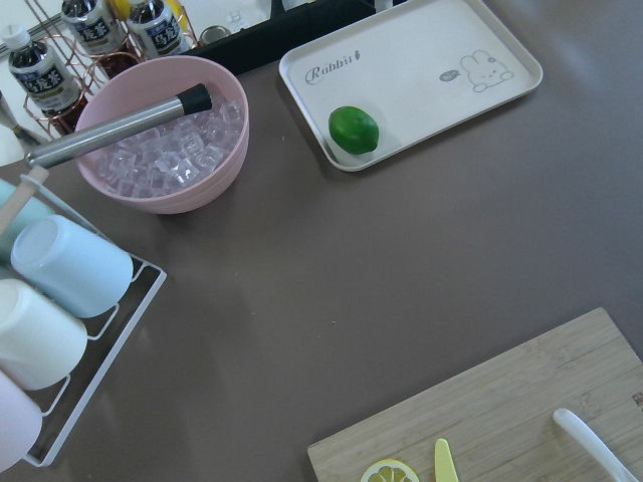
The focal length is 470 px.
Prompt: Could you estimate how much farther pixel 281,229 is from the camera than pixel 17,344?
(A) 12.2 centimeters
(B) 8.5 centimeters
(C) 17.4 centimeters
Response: (C) 17.4 centimeters

